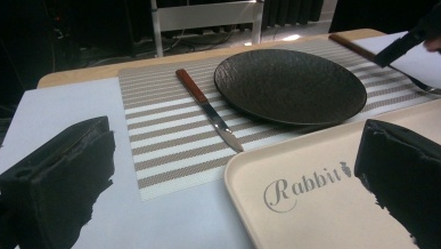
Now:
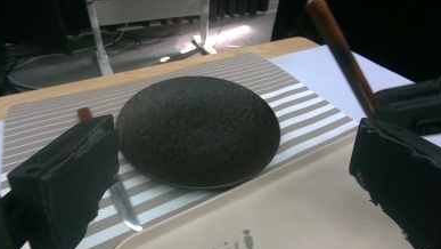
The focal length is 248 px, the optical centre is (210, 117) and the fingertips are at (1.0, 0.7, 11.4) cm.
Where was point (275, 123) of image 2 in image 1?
[359, 85]
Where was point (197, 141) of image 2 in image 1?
[285, 96]
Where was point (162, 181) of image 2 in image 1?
[261, 121]
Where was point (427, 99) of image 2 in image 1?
out of view
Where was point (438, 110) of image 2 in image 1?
out of view
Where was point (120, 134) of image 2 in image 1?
[218, 86]
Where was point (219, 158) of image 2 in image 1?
[308, 109]
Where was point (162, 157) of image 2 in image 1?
[257, 105]
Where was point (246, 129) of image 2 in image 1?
[330, 90]
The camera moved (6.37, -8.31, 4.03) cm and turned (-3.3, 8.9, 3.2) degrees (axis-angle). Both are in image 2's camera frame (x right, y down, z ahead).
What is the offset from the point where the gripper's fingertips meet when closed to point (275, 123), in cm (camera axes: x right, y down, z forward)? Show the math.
In image 1: (359, 85)
Lens distortion: small
With the camera's turn undone = (359, 85) rotated by (3.3, -8.9, -3.2) degrees = (310, 67)
Shift in y = 67 - 123 = -56 px
Pixels from centre = 67 - 117 = -50 px
Depth = (focal length * move down - pixels from centre * move ahead) / shift = (248 * (-8.31) - (-50) * 4.03) / (-56) = (-2060.88 - (-201.5)) / (-56) = -1859.38 / (-56) = 33.2 cm
Right of the camera = (x - centre x) * depth / focal length = (275 - 210) * 33.2 / 248 = 8.7 cm
Down from the camera = (y - centre y) * depth / focal length = (123 - 117) * 33.2 / 248 = 0.8 cm
From the fingertips = (right, down, depth) - fingertips = (8.7, 0.8, 33.2) - (1.0, 0.7, 11.4) = (7.7, 0.1, 21.8) cm
If I closed now, would that point be between the fingertips? no
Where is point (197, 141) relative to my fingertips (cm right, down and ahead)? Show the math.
In image 1: (285, 96)
Lens distortion: small
With the camera's turn undone = (285, 96) rotated by (3.3, -8.9, -3.2) degrees = (243, 79)
Shift in y = 79 - 141 = -62 px
Pixels from centre = 79 - 117 = -38 px
Depth = (focal length * move down - pixels from centre * move ahead) / shift = (248 * (-8.31) - (-38) * 4.03) / (-62) = (-2060.88 - (-153.14)) / (-62) = -1907.74 / (-62) = 30.8 cm
Right of the camera = (x - centre x) * depth / focal length = (197 - 210) * 30.8 / 248 = -1.6 cm
Down from the camera = (y - centre y) * depth / focal length = (141 - 117) * 30.8 / 248 = 3.0 cm
From the fingertips = (right, down, depth) - fingertips = (-1.6, 3.0, 30.8) - (1.0, 0.7, 11.4) = (-2.6, 2.3, 19.4) cm
If I closed now, would that point be between the fingertips? no
